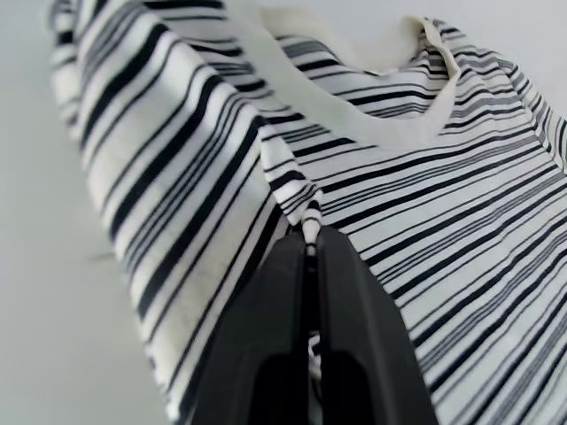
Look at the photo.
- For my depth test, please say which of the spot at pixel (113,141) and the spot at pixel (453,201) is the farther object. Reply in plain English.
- That would be the spot at pixel (453,201).
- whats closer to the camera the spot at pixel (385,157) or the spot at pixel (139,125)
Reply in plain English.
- Should be the spot at pixel (139,125).
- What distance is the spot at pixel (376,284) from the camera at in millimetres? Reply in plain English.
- 68 millimetres or so.
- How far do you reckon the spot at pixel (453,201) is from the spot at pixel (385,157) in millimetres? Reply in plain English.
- It comes to 57 millimetres.
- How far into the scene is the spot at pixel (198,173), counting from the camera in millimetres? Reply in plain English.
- Roughly 99 millimetres.
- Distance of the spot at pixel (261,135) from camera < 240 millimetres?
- yes
